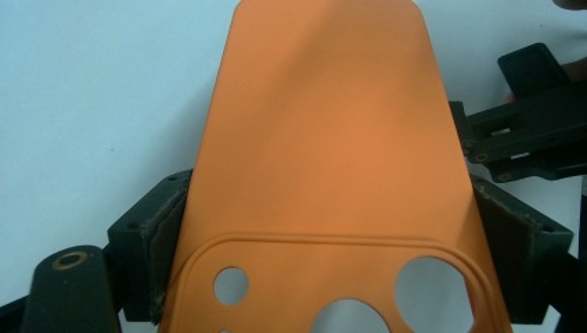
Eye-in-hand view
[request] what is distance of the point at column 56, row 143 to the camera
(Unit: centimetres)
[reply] I'd estimate 16.3 centimetres.
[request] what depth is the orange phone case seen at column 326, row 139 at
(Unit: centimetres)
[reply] Close to 8.8 centimetres.
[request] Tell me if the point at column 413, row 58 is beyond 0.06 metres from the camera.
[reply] yes
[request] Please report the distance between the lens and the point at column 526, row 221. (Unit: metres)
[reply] Estimated at 0.068 metres.
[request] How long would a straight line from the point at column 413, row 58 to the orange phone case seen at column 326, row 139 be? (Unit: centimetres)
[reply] Just about 4.9 centimetres.
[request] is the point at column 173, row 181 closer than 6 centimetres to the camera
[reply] no
